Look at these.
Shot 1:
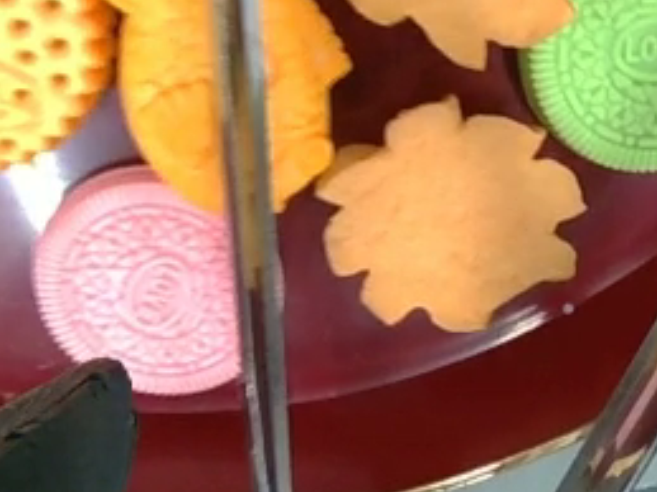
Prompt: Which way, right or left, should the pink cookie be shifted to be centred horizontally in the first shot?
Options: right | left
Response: right

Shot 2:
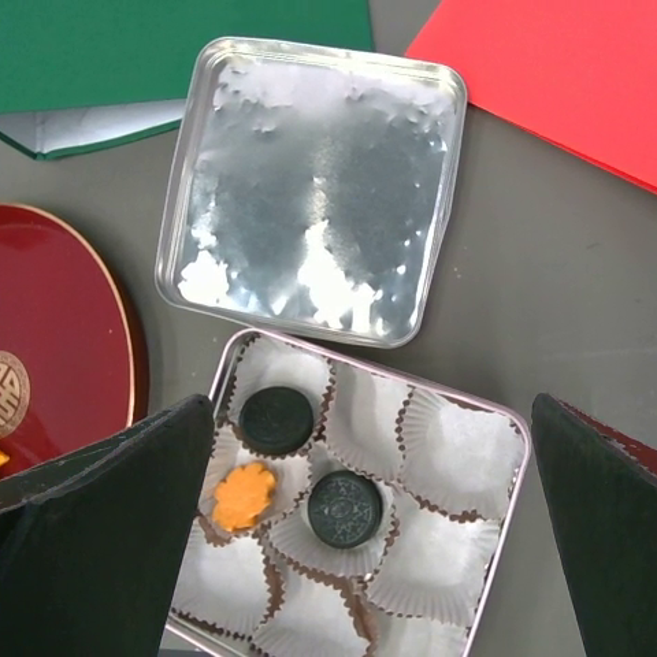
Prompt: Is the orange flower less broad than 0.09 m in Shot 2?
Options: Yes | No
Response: Yes

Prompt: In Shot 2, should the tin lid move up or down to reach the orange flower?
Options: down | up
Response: down

